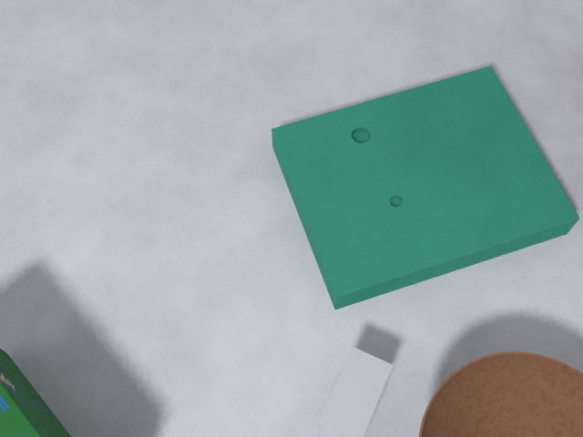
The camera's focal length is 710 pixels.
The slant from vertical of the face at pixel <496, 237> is 90°.
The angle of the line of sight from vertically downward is 26°.
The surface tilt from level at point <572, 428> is 59°.
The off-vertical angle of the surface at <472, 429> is 37°.
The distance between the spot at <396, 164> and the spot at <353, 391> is 6 inches.
